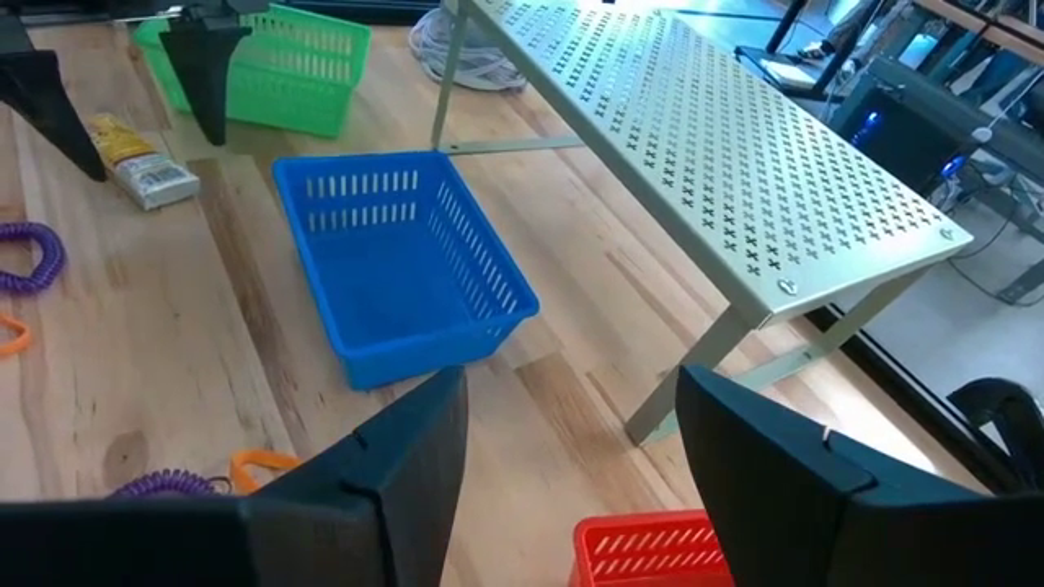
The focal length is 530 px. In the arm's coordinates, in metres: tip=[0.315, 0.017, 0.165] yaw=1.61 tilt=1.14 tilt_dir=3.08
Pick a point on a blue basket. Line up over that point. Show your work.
Blue basket: at (421, 292)
Going straight down, the gripper lands: below the picture
Gap right in the picture ~ -0.048 m
Gap up in the picture ~ 0.184 m
Picture right, in the arm's axes = (cos(yaw), sin(yaw)) = (cos(1.61), sin(1.61)) = (-0.039, 0.999)
Picture up, in the arm's axes = (-sin(yaw), cos(yaw)) = (-0.999, -0.039)
Move = gap right * picture right + gap up * picture up = -0.048 * (-0.039, 0.999) + 0.184 * (-0.999, -0.039) = (-0.182, -0.055) m
Goal = tip + move = (0.315, 0.017) + (-0.182, -0.055) = (0.133, -0.038) m
Distance to move = sqrt((-0.182)**2 + (-0.055)**2) = 0.190 m
Lined up before the move (within 0.02 m)? 0.190 >= 0.02, so no
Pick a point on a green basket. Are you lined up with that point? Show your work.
Green basket: at (291, 106)
Going straight down, the gripper lands: below the picture
Gap right in the picture ~ -0.179 m
Gap up in the picture ~ 0.337 m
Picture right, in the arm's axes = (cos(yaw), sin(yaw)) = (cos(1.61), sin(1.61)) = (-0.039, 0.999)
Picture up, in the arm's axes = (-sin(yaw), cos(yaw)) = (-0.999, -0.039)
Move = gap right * picture right + gap up * picture up = -0.179 * (-0.039, 0.999) + 0.337 * (-0.999, -0.039) = (-0.330, -0.192) m
Goal = tip + move = (0.315, 0.017) + (-0.330, -0.192) = (-0.015, -0.175) m
Distance to move = sqrt((-0.330)**2 + (-0.192)**2) = 0.382 m
Lined up (within 0.02 m)? 0.382 >= 0.02, so no
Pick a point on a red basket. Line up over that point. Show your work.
Red basket: at (640, 548)
Going straight down, the gripper lands: below the picture
Gap right in the picture ~ 0.074 m
Gap up in the picture ~ 0.023 m
Picture right, in the arm's axes = (cos(yaw), sin(yaw)) = (cos(1.61), sin(1.61)) = (-0.039, 0.999)
Picture up, in the arm's axes = (-sin(yaw), cos(yaw)) = (-0.999, -0.039)
Move = gap right * picture right + gap up * picture up = 0.074 * (-0.039, 0.999) + 0.023 * (-0.999, -0.039) = (-0.026, 0.073) m
Goal = tip + move = (0.315, 0.017) + (-0.026, 0.073) = (0.289, 0.090) m
Distance to move = sqrt((-0.026)**2 + 0.073**2) = 0.077 m
Lined up before the move (within 0.02 m)? 0.077 >= 0.02, so no
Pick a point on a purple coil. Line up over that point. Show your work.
Purple coil: at (172, 481)
Going straight down, the gripper lands: below the picture
Gap right in the picture ~ -0.137 m
Gap up in the picture ~ 0.037 m
Picture right, in the arm's axes = (cos(yaw), sin(yaw)) = (cos(1.61), sin(1.61)) = (-0.039, 0.999)
Picture up, in the arm's axes = (-sin(yaw), cos(yaw)) = (-0.999, -0.039)
Move = gap right * picture right + gap up * picture up = -0.137 * (-0.039, 0.999) + 0.037 * (-0.999, -0.039) = (-0.032, -0.138) m
Goal = tip + move = (0.315, 0.017) + (-0.032, -0.138) = (0.283, -0.121) m
Distance to move = sqrt((-0.032)**2 + (-0.138)**2) = 0.142 m
Lined up before the move (within 0.02 m)? 0.142 >= 0.02, so no
